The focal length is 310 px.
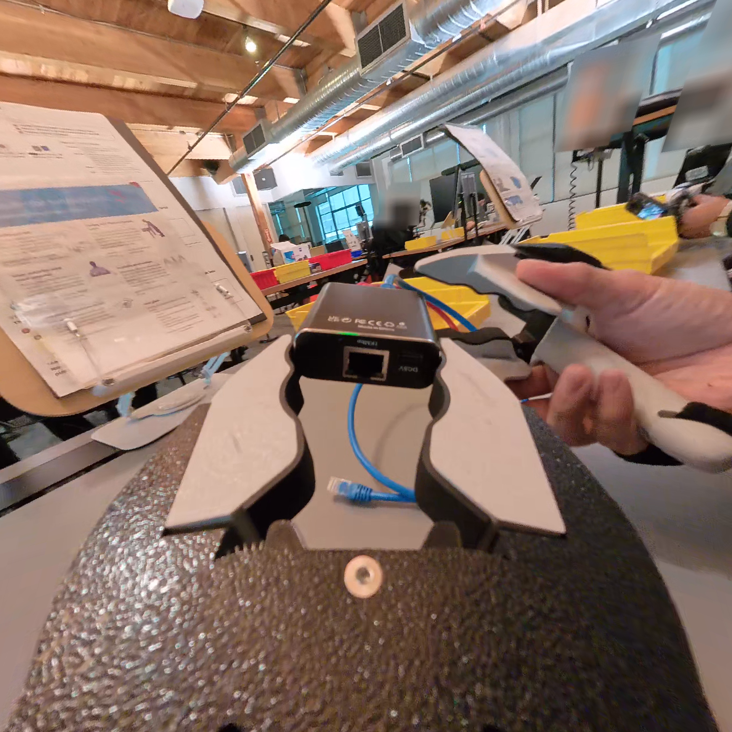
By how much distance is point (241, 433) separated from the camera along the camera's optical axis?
7.9 cm

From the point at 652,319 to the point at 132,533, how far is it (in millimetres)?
217

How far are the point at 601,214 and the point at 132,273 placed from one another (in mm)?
1554

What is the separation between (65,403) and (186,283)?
0.221m

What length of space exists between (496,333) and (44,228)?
1.802ft

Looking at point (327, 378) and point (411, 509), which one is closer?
point (327, 378)

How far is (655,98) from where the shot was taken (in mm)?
1908

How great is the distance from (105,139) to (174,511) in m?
0.708

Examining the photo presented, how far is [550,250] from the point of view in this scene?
0.172 m

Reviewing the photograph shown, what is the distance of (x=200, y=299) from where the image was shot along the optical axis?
0.476 m

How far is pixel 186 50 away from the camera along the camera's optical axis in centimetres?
359.6

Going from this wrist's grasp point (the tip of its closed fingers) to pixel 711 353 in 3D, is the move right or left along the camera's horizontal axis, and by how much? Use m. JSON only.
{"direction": "right", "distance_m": 0.168}

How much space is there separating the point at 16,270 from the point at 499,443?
21.13 inches

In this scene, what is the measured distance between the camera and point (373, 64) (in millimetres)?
3273

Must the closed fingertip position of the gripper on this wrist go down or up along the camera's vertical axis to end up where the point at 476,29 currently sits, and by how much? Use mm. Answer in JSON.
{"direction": "up", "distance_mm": 4132}

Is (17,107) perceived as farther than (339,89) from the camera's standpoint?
No

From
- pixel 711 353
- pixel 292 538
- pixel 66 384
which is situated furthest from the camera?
pixel 66 384

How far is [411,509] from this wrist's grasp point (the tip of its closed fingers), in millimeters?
151

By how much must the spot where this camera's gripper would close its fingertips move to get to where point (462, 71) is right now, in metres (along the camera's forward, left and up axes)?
(4.583, -1.488, 4.527)

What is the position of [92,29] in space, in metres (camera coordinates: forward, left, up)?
(3.049, 2.712, 3.344)

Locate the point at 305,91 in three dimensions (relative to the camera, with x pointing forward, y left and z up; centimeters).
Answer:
(470.3, 92.5, 420.1)

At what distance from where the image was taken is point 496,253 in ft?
0.533

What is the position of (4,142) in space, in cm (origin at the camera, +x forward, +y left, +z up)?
(41.0, 48.3, 29.8)

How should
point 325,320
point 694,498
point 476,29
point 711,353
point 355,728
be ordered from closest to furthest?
point 355,728 < point 325,320 < point 711,353 < point 694,498 < point 476,29

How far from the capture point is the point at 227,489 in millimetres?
66

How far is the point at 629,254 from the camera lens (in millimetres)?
575

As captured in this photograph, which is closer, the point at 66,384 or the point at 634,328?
the point at 634,328
